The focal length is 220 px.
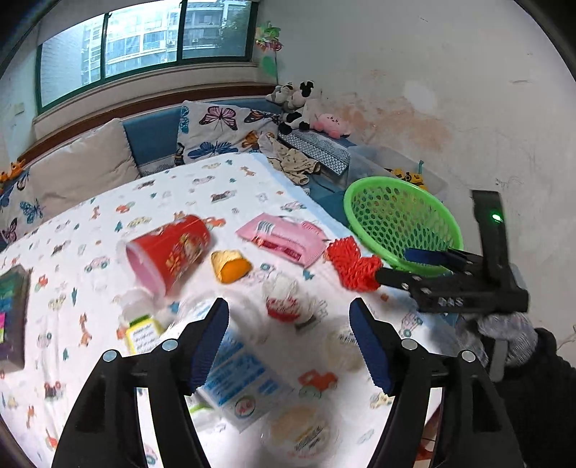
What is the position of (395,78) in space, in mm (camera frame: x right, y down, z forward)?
(542, -831, 772)

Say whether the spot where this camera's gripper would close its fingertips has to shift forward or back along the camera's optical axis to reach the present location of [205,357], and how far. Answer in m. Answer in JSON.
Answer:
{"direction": "back", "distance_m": 0.052}

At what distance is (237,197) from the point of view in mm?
425

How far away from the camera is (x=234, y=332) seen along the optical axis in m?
0.172

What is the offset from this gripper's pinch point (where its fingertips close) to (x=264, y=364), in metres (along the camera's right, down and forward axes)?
(-0.019, 0.065, 0.036)

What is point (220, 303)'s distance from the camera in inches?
4.23

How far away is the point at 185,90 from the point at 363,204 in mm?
1485

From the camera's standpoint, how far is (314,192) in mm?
1038

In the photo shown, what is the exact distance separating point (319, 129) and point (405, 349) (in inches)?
52.04

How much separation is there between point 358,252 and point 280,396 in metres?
0.220

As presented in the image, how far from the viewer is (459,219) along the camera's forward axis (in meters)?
0.808

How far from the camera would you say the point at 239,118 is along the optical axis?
107.7 cm

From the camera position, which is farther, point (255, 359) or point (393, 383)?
point (255, 359)

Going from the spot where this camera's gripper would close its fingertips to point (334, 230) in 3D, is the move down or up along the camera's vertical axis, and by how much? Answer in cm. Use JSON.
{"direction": "up", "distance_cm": 6.0}

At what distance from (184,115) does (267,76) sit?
3.291 feet

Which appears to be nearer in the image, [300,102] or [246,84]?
[300,102]

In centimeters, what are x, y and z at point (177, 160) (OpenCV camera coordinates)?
(-58.8, -45.4, 102.1)

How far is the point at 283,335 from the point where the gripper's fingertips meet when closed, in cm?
12.9

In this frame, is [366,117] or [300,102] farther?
[300,102]

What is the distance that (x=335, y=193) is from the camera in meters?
1.061

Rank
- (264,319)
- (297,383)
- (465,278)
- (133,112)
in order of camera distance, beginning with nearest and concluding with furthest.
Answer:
(465,278), (297,383), (264,319), (133,112)

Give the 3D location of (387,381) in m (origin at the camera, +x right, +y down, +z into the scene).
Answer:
(0.037, 0.050, 0.064)

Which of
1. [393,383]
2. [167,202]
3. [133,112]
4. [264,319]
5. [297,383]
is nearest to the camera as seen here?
[393,383]

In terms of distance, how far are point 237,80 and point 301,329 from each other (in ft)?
6.894

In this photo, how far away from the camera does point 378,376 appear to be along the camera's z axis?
0.072 meters

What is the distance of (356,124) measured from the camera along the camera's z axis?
110.3 centimetres

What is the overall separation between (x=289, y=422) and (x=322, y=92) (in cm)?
155.2
